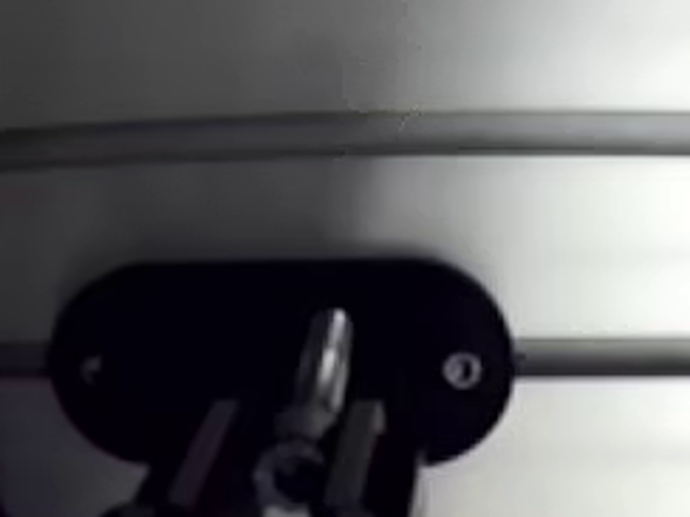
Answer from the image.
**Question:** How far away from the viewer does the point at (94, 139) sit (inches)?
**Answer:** That's 9.7 in.

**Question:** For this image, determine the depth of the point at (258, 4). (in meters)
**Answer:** About 0.230 m.

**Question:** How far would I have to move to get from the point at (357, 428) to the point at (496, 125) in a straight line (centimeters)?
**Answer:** Approximately 9.4 cm.

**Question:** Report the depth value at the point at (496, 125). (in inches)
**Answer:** It's 9.3 in away.

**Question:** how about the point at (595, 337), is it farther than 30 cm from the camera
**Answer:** no

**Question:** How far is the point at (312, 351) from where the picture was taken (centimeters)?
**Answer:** About 20.2 cm.

